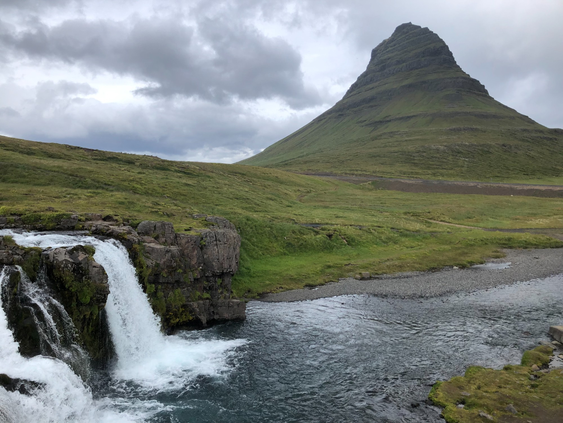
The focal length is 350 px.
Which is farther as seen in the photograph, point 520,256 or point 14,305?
point 520,256

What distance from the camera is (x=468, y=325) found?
111ft

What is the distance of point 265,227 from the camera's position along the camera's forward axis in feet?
206

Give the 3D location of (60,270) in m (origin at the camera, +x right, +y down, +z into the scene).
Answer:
(-15.26, 4.04, 24.11)

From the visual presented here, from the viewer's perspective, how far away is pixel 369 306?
4047cm

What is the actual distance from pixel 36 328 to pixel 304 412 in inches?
668

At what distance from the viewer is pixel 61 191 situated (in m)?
54.8

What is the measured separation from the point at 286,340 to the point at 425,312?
1638 centimetres

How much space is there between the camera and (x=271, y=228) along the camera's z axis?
63375 mm

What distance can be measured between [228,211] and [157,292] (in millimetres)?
35241

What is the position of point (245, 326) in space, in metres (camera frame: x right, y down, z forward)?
(-3.66, 11.56, 35.03)

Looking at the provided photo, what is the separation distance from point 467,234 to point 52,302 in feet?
245

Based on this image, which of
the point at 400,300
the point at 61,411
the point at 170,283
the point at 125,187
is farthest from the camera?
the point at 125,187

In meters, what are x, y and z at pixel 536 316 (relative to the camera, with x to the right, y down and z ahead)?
(26.10, 10.72, 35.72)

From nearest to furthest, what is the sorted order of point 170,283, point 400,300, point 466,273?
point 170,283 → point 400,300 → point 466,273

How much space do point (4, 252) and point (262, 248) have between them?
3835 cm

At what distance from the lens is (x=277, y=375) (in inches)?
1022

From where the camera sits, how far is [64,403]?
1909 cm

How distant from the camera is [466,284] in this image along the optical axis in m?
47.5

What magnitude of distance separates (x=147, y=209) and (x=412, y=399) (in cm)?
4368

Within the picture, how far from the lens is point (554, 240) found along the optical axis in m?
70.2

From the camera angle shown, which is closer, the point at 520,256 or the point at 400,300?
the point at 400,300

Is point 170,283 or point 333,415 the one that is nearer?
point 333,415
